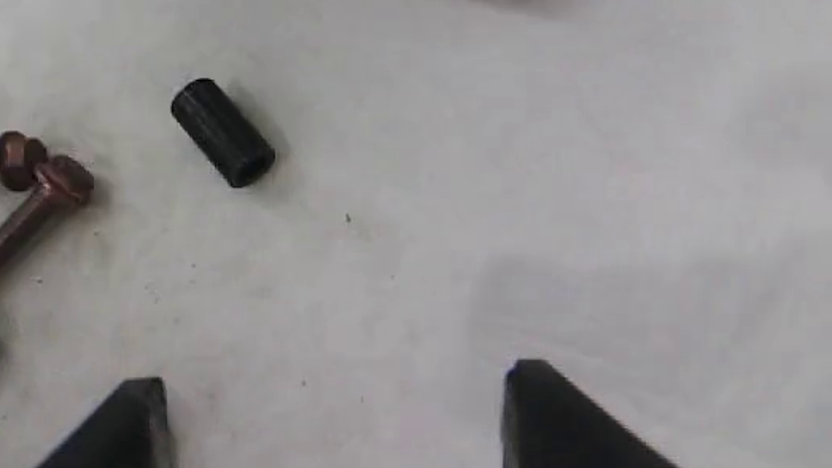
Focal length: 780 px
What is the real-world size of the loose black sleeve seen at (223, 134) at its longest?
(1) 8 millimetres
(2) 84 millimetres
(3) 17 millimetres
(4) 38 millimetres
(4) 38 millimetres
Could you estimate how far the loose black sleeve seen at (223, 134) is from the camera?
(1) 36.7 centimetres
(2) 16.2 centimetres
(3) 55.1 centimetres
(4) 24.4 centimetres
(4) 24.4 centimetres
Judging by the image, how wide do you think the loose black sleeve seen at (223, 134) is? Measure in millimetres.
18 millimetres.
